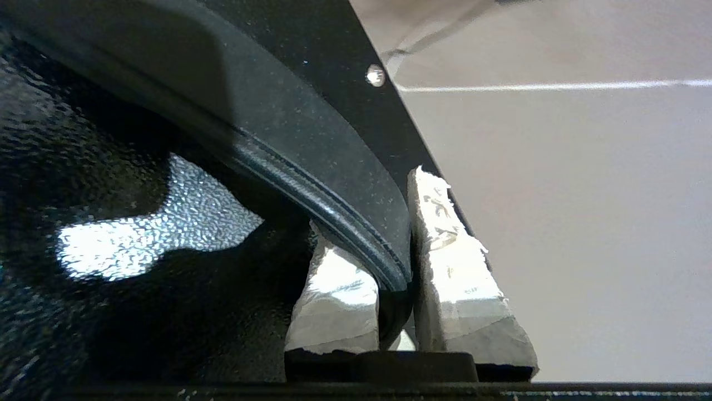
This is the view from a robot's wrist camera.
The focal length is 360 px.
The spot at pixel <557, 59> sits 41cm from the camera.
The spot at pixel <692, 104> lies at roughly 40cm from the camera.
Going straight from the spot at pixel <692, 104> to the spot at pixel <602, 365> covers 32cm.
The spot at pixel <602, 365> is at a depth of 43cm.
